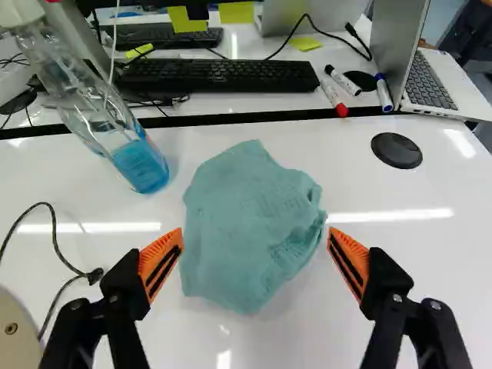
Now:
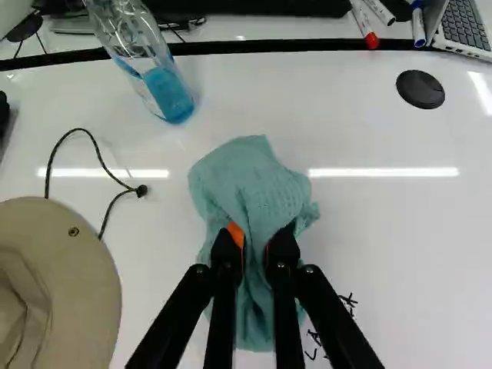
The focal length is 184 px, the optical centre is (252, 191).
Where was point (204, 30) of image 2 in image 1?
[187, 106]
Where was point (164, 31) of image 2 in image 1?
[148, 108]
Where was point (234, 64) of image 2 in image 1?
[213, 134]
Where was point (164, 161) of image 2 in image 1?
[129, 236]
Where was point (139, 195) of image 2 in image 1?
[91, 282]
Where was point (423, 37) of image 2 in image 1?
[389, 103]
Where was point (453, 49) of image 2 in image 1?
[421, 111]
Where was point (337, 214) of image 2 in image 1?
[328, 298]
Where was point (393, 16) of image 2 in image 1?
[359, 88]
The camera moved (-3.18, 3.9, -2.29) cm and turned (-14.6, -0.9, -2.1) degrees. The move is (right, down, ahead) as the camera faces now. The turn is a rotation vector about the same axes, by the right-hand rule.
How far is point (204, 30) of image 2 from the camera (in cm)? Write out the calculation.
Same point in image 1: (187, 106)
Lens distortion: small
Without the rotation = (187, 106) rotated by (14.6, 0.9, 2.1) degrees = (184, 38)
Parallax in x = 184 - 204 = -20 px
Pixels from centre = 184 - 252 = -68 px
Depth = (focal length · move right - pixels from centre · move ahead) / parallax = (184 · (-3.18) - (-68) · (-2.29)) / (-20) = (-585.12 - 155.72) / (-20) = -740.84 / (-20) = 37.0 cm
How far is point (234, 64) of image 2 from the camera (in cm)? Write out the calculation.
Same point in image 1: (213, 134)
Lens distortion: small
Without the rotation = (213, 134) rotated by (14.6, 0.9, 2.1) degrees = (215, 76)
Parallax in x = 215 - 234 = -19 px
Pixels from centre = 215 - 252 = -37 px
Depth = (focal length · move right - pixels from centre · move ahead) / parallax = (184 · (-3.18) - (-37) · (-2.29)) / (-19) = (-585.12 - 84.73) / (-19) = -669.85 / (-19) = 35.3 cm
